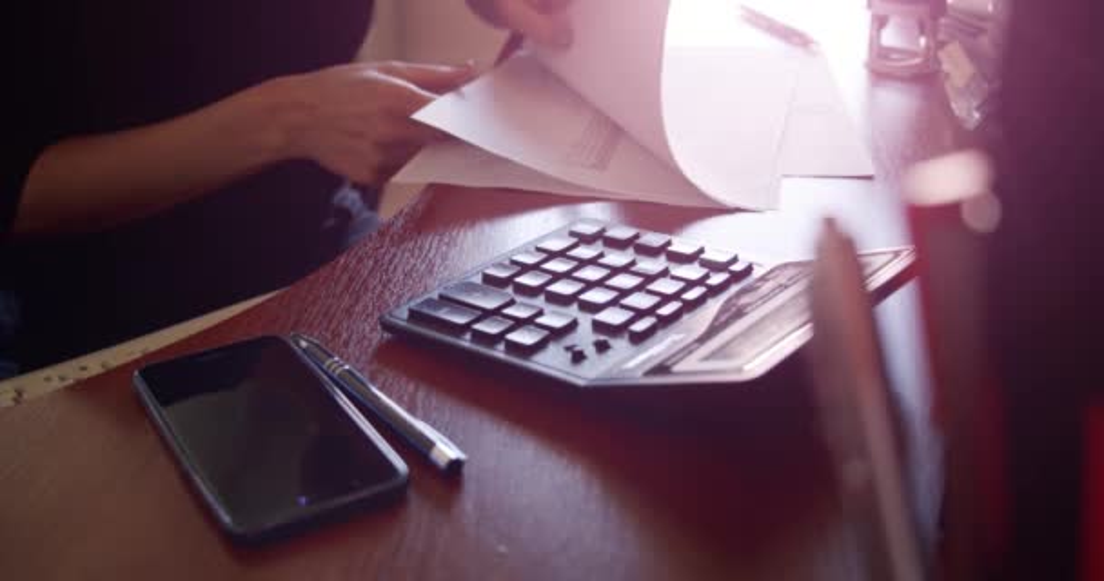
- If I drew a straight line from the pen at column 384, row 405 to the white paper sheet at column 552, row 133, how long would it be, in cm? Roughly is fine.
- 32 cm
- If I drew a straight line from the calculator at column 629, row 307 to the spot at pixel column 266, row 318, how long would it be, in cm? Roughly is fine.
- 17 cm
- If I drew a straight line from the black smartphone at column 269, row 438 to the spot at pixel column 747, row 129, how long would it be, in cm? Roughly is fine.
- 42 cm
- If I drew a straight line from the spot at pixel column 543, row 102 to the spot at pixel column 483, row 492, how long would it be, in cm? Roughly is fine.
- 40 cm
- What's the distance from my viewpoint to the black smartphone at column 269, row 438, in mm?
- 603 mm
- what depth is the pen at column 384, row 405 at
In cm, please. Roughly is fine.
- 62 cm
